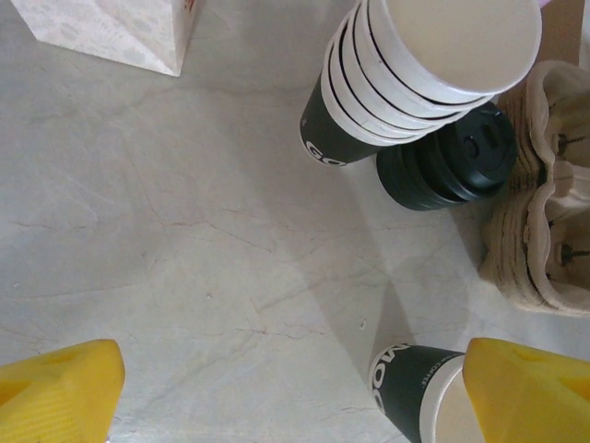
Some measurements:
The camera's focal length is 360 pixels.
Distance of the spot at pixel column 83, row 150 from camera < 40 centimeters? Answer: Yep.
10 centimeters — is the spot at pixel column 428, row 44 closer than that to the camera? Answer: Nope.
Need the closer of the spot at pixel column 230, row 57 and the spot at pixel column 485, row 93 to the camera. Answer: The spot at pixel column 485, row 93.
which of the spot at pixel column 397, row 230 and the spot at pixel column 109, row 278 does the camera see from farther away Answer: The spot at pixel column 397, row 230.
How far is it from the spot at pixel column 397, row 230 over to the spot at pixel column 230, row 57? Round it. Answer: About 22 centimeters.
